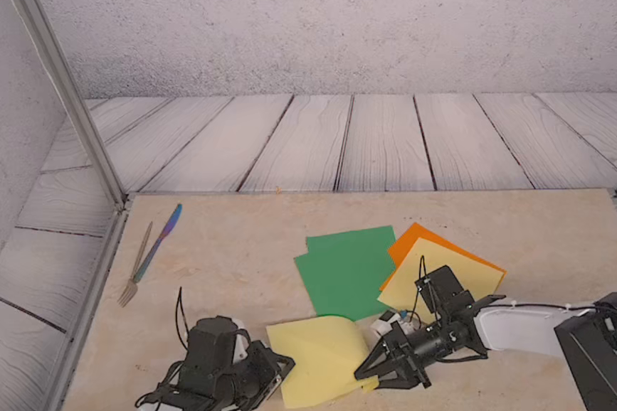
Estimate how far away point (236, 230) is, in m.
1.171
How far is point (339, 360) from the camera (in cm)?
88.0
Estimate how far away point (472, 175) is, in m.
1.239
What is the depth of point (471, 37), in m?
0.992
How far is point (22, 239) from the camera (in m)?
0.908
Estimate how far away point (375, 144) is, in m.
1.181
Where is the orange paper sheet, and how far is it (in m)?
(398, 251), 1.142 m
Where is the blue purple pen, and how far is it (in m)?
(176, 215), 1.212 m
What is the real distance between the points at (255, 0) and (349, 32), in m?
0.174
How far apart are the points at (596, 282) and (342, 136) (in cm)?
59.8
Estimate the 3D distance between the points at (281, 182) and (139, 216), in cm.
32.7
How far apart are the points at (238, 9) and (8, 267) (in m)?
0.577
